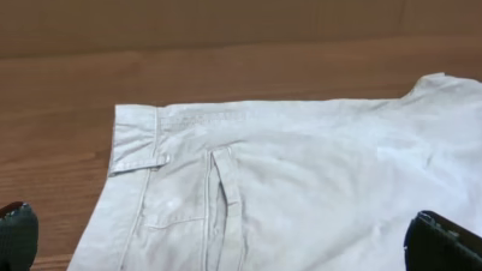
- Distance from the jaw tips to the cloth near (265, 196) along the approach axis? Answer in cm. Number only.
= 17.1
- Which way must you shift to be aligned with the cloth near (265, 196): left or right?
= right
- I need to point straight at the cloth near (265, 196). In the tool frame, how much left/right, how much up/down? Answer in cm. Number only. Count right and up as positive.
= [3.2, -14.2]
